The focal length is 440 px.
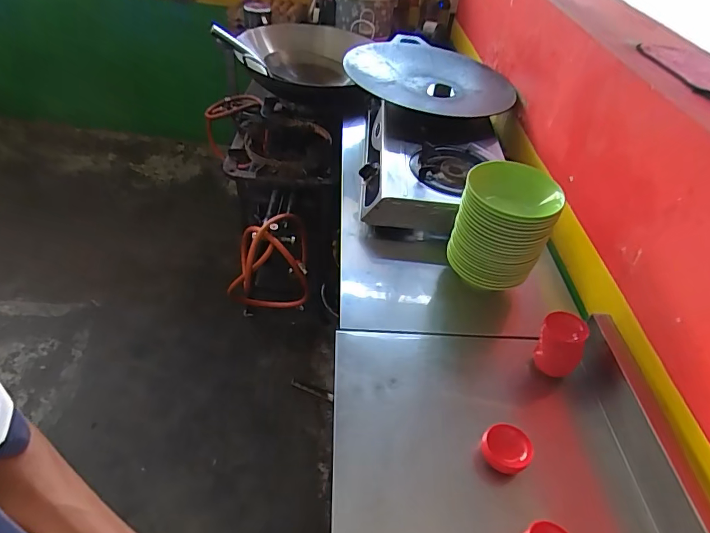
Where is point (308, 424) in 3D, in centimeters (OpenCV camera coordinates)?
(-17.1, 57.8, 159.2)

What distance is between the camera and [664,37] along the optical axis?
1141 millimetres

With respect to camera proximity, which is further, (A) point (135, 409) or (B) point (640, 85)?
(A) point (135, 409)

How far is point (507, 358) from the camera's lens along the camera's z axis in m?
0.865

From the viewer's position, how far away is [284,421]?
162.0 cm

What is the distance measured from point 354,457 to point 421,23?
2.168 meters

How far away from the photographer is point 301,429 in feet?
5.207

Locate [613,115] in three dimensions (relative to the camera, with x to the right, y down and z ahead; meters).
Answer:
(0.517, -0.302, 0.873)

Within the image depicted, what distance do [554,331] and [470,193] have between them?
286 millimetres

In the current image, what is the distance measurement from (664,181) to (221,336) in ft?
5.309

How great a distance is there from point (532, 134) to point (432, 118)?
15.77 inches

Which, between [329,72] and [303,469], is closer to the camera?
[303,469]

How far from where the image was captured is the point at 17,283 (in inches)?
75.27

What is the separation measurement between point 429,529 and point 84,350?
1.631 meters

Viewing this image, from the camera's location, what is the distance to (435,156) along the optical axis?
116.3 centimetres

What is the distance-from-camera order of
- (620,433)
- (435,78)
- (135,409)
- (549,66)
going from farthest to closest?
(135,409) > (435,78) > (549,66) > (620,433)

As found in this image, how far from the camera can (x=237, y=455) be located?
155.3 cm

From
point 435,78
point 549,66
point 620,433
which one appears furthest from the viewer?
point 435,78

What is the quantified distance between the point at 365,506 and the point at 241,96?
1.765m

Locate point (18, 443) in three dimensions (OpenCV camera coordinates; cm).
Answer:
(-26.6, 14.0, 34.5)

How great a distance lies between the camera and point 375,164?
1116 millimetres

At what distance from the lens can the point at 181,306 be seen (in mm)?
1953
